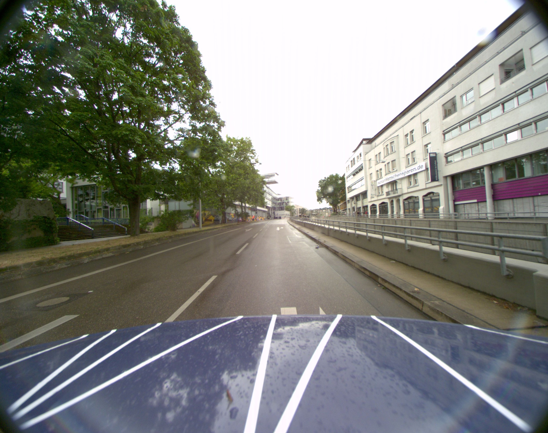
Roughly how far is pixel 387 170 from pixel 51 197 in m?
61.8

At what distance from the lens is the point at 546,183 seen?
16.6 meters

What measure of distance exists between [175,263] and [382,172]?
4367 cm

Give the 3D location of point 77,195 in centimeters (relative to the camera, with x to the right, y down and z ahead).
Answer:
(-3669, -431, 3565)

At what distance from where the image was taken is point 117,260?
8.35 metres

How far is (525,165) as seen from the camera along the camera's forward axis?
18.3 metres

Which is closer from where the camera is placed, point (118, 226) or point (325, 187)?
point (118, 226)

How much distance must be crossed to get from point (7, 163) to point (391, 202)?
44.5 metres

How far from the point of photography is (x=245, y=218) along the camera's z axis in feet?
141

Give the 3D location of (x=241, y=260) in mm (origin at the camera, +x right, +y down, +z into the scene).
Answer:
(-1345, 1640, 7599)

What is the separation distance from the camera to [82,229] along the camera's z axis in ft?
67.4

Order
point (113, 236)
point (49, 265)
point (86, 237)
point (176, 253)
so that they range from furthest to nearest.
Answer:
point (113, 236) → point (86, 237) → point (176, 253) → point (49, 265)

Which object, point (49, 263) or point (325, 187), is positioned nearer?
point (49, 263)

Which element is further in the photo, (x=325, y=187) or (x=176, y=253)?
(x=325, y=187)

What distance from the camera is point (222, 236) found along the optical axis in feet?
56.2

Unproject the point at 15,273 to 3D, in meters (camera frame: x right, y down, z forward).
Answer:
(-8.12, 1.71, 6.02)

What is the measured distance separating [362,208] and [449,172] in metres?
26.6

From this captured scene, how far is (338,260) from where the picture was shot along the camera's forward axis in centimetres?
678

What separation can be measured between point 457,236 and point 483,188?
16.0 m

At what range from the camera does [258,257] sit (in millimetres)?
7904

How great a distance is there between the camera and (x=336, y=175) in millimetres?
79315

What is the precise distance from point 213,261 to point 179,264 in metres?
1.25

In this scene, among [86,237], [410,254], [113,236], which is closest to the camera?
[410,254]
